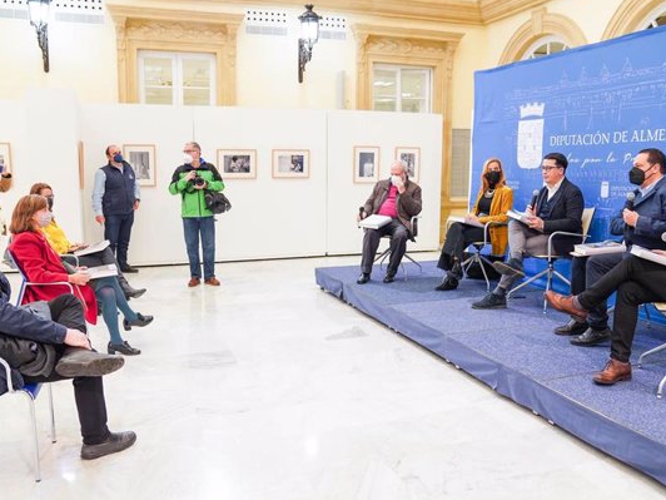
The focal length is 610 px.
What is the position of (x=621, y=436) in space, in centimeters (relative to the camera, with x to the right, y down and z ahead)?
(142, 92, 299)

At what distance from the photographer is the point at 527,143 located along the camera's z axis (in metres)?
6.52

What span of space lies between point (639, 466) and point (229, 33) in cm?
929

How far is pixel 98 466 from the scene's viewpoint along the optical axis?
307 centimetres

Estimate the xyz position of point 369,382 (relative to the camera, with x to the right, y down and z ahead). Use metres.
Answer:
(0.26, 0.92, 4.22)

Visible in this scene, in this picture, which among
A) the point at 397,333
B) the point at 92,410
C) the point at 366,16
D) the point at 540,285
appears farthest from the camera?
the point at 366,16

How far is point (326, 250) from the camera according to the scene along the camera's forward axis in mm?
9754

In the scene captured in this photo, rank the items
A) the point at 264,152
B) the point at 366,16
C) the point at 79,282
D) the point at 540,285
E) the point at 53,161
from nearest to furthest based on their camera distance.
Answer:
the point at 79,282 < the point at 540,285 < the point at 53,161 < the point at 264,152 < the point at 366,16

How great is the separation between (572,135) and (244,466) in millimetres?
4491

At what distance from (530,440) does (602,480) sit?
0.48 metres

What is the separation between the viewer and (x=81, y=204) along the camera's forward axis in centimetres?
803

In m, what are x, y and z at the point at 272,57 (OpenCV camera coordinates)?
(-1.04, -3.31, 10.61)

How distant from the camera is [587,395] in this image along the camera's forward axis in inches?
134

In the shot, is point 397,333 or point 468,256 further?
point 468,256

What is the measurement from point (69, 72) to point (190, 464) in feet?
27.6

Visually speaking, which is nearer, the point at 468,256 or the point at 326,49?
the point at 468,256

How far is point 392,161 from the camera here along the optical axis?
9901 mm

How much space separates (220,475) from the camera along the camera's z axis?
2980 mm

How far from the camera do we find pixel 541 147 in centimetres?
633

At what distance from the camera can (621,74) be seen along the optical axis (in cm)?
534

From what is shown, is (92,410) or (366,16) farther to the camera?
(366,16)

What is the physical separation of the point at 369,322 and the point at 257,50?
6441 mm

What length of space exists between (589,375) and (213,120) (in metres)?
6.64
